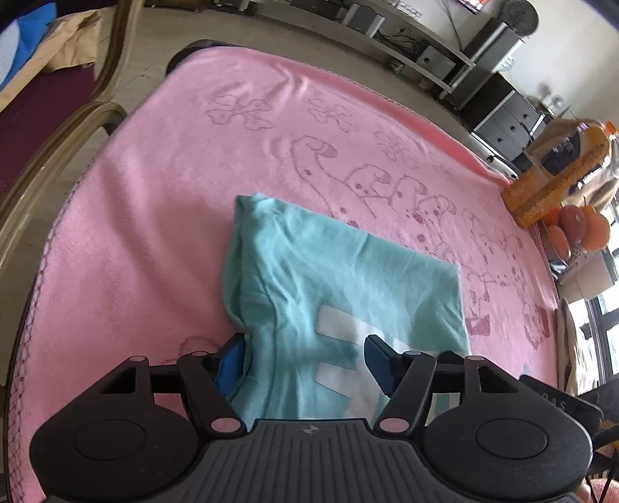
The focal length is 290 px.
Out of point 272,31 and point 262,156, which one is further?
point 272,31

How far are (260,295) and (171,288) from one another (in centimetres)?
5.0

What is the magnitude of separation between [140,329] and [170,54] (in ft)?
4.333

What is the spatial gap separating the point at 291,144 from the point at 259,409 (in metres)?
0.215

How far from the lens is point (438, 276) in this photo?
0.215 m

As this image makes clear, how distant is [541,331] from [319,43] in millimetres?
2035

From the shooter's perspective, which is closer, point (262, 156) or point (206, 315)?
point (206, 315)

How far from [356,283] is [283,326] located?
5.7 centimetres

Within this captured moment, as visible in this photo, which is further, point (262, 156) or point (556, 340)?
point (556, 340)

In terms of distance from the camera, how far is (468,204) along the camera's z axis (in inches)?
13.51

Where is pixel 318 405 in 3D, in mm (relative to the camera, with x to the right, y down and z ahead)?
(4, 68, 143)

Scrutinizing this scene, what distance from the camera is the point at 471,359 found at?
9.0 centimetres

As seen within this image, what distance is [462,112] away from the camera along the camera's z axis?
1.865m

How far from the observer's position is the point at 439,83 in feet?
5.383

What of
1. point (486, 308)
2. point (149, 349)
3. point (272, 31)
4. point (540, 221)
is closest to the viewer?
point (149, 349)

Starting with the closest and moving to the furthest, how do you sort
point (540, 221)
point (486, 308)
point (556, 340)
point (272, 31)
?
point (486, 308) → point (556, 340) → point (540, 221) → point (272, 31)

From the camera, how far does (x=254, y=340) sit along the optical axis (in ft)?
0.466

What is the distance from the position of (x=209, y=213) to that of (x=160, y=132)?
0.309 feet

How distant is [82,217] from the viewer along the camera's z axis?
0.139m

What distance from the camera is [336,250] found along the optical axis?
0.595 ft

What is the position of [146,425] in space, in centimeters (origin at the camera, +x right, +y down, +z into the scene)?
(-3.9, 3.6, 5.5)

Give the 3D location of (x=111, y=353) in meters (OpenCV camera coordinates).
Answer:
(-0.101, 0.039, 0.119)

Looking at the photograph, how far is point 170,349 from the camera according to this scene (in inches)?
5.28
